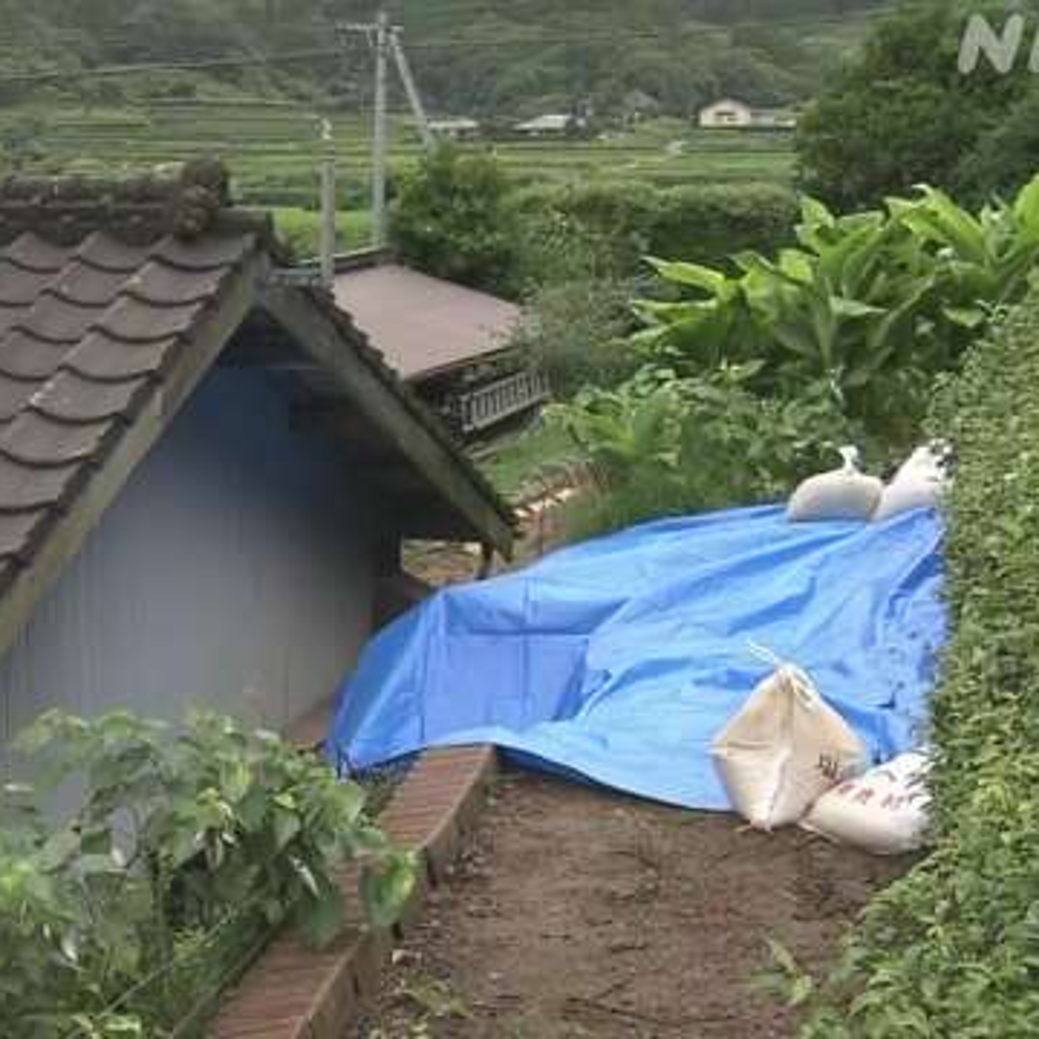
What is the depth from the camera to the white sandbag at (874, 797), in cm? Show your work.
Edge pixels: (801, 819), (931, 818)
Actual span across the line of sight ≈ 35.0 cm
Span in pixels = √((931 − 801)² + (819 − 818)²) = 130 px
Focal length ≈ 1860 px
Distance from the camera = focal length × actual span ÷ span in pixels = 1860 × 35.0 ÷ 130 = 500.8 cm
